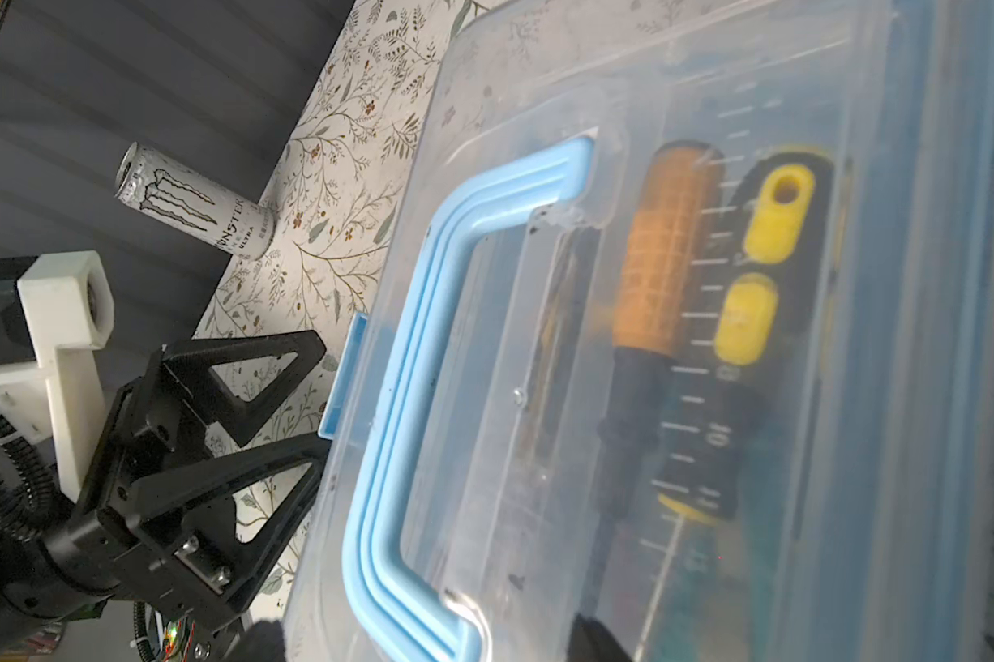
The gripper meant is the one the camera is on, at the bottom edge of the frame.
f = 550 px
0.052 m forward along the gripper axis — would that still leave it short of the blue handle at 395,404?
Yes.

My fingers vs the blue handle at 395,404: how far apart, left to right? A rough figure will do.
Left by 0.01 m.

